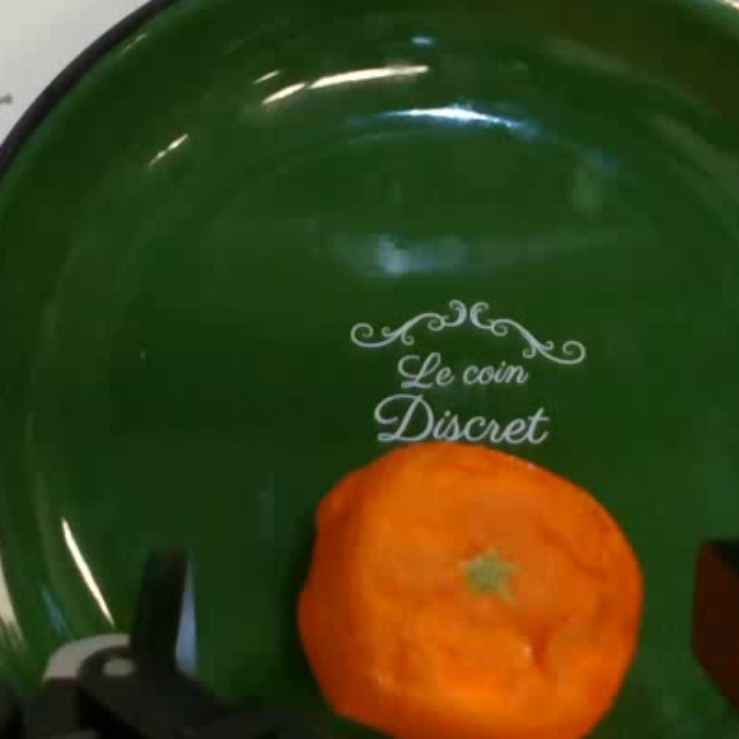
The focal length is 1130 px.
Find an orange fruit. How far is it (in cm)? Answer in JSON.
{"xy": [467, 614], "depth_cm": 20.0}
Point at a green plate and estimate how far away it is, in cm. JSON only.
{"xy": [361, 167], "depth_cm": 27.3}
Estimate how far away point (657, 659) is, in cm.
24.4
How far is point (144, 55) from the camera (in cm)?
25.4
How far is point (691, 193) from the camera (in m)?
0.269
